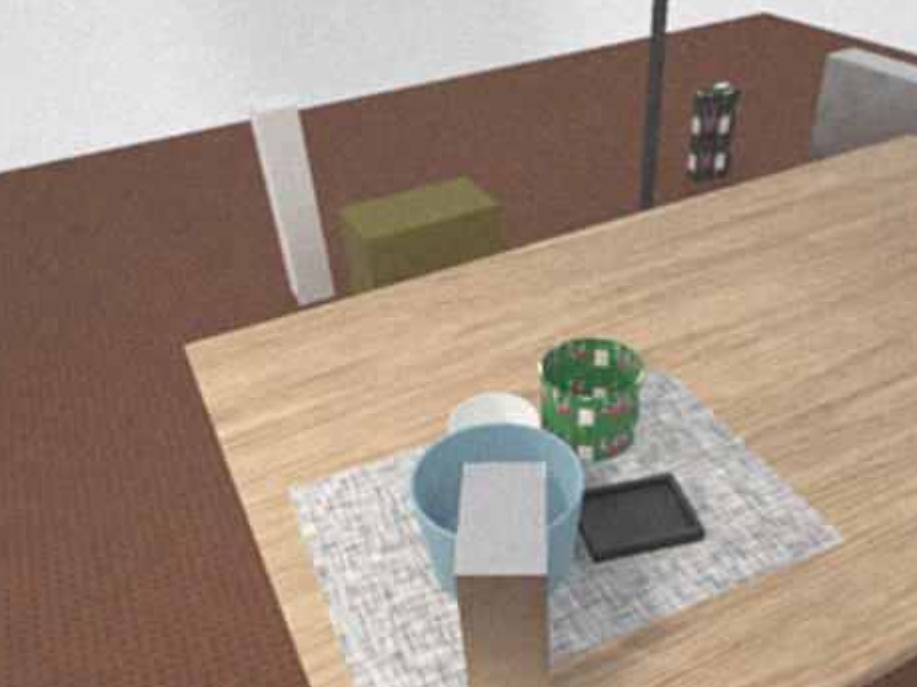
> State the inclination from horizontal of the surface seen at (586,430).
approximately 88°
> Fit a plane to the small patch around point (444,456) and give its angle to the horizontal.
approximately 85°
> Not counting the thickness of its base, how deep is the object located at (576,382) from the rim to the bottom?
approximately 3.8 in
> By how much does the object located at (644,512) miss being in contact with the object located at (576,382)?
approximately 2.3 in
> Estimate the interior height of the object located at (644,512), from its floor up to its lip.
approximately 0.4 in
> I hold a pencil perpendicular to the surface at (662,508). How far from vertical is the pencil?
approximately 0°
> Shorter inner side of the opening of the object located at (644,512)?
approximately 3.2 in
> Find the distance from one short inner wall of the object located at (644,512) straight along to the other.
approximately 4.4 in
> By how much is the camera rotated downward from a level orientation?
approximately 34°
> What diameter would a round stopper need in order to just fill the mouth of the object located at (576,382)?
approximately 4.9 in
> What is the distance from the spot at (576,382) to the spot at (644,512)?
approximately 8.9 in
